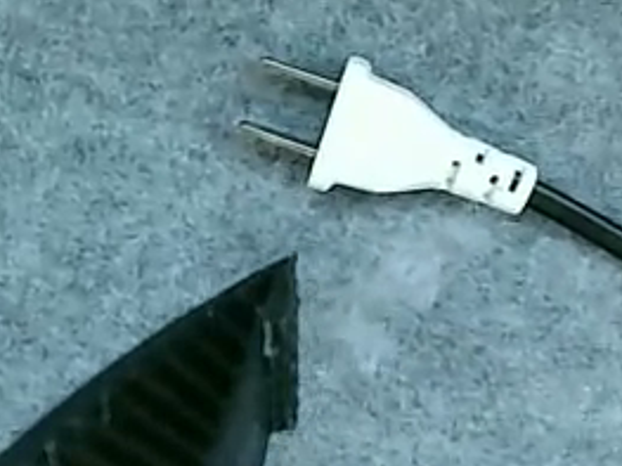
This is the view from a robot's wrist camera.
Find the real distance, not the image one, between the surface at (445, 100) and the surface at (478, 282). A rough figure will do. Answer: 0.03 meters
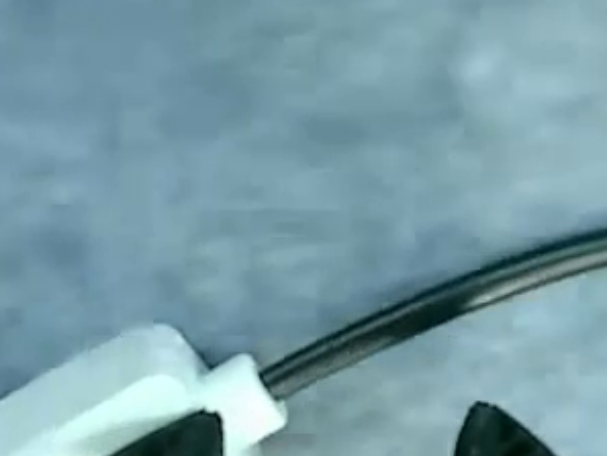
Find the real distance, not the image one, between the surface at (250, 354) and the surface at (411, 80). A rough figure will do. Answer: 0.04 meters
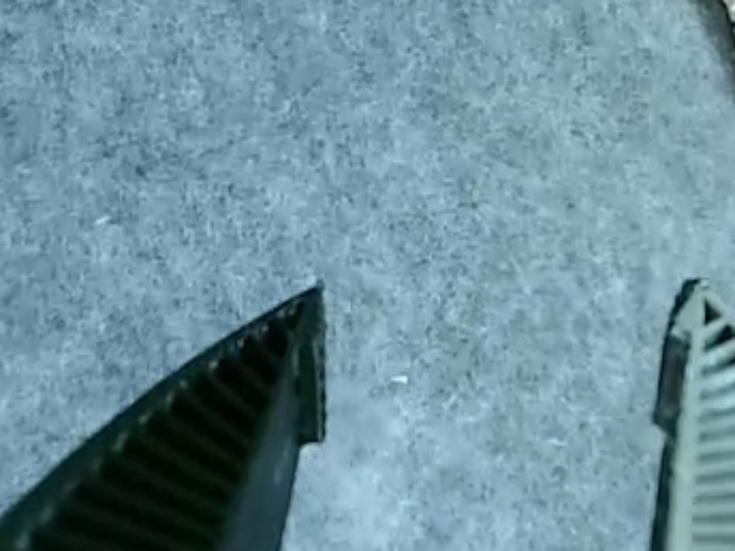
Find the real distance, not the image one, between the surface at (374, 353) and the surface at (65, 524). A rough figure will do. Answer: 0.11 meters
